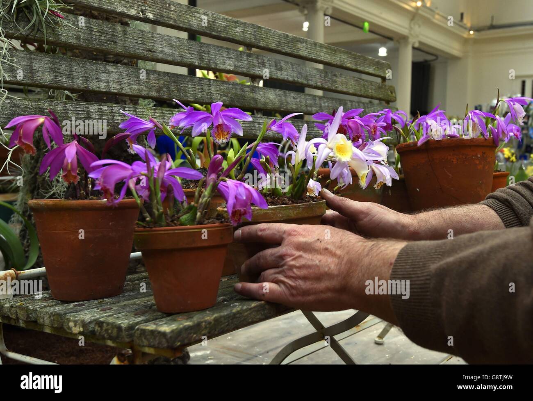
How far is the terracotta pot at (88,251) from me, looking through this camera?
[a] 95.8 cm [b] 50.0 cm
a
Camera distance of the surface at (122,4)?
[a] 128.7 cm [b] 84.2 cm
a
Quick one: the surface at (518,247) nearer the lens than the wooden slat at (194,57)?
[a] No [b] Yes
b
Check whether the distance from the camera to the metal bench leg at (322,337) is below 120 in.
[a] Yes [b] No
a
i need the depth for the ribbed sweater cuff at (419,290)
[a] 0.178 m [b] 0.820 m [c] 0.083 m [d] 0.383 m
b
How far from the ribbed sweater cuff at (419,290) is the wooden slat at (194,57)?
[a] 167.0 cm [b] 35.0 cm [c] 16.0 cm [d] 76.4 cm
d
